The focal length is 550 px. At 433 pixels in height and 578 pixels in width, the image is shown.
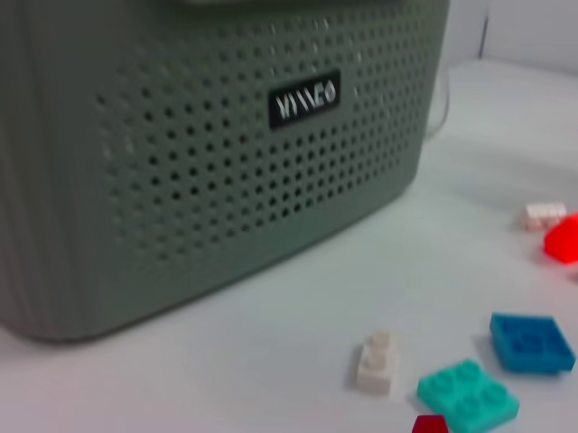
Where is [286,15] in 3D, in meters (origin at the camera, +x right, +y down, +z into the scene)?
(0.002, -0.102, 0.275)

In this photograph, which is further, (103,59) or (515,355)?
(515,355)

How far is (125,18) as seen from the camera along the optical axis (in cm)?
22.0

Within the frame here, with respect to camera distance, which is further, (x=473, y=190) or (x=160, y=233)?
(x=473, y=190)

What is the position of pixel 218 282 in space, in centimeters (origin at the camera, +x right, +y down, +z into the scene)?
(-3.7, 3.6, 31.4)

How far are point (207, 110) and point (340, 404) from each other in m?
0.15

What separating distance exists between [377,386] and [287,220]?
0.12 meters

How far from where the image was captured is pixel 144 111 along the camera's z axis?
242 mm

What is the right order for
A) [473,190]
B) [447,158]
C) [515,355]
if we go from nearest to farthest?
[515,355] < [473,190] < [447,158]

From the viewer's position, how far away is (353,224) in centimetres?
40.5

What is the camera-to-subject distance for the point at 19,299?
262 mm

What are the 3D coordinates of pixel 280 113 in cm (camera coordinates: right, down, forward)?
(-0.2, -5.8, 29.6)

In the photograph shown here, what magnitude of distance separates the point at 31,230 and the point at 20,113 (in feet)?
0.17

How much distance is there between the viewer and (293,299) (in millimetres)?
321

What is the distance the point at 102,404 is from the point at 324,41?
8.44 inches

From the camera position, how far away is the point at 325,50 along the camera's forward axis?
304 mm

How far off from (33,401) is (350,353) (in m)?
0.15

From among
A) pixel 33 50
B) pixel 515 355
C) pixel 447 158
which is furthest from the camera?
pixel 447 158

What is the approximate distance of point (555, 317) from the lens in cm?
31.6

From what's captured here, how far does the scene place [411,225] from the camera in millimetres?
408

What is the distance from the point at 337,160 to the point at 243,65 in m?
0.10

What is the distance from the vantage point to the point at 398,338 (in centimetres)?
29.4
